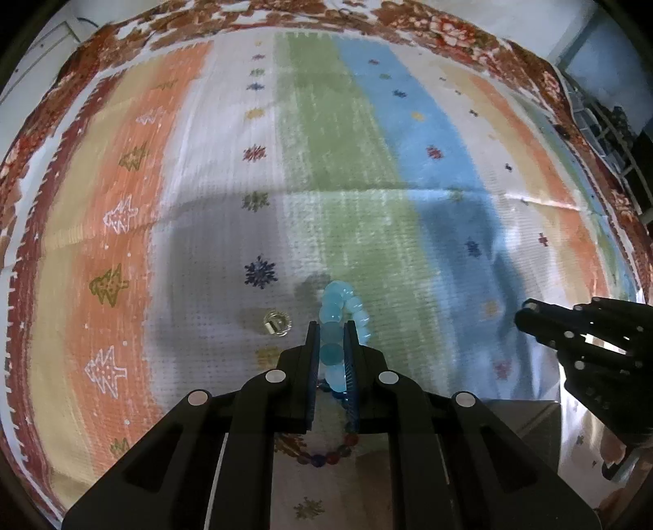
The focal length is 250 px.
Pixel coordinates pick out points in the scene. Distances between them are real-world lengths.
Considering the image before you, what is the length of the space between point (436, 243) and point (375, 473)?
195 millimetres

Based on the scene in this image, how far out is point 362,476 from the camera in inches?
5.21

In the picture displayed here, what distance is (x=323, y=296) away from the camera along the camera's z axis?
161 millimetres

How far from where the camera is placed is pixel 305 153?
0.214m

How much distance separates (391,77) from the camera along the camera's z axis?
299 millimetres

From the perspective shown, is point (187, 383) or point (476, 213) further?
point (476, 213)

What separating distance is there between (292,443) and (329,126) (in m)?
0.281

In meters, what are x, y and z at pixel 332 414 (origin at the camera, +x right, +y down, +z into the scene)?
(0.001, 0.098, 0.149)

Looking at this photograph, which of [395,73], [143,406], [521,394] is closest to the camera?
[143,406]

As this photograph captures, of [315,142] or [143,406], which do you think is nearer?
[143,406]

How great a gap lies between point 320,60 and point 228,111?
0.191m

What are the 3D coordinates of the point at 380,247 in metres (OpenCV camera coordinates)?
(0.040, -0.017, 0.196)

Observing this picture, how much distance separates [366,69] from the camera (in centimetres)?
29.6

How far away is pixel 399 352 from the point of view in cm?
17.2

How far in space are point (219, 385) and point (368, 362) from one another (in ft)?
0.359

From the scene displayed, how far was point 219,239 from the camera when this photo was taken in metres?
0.174

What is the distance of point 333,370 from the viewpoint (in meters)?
0.121
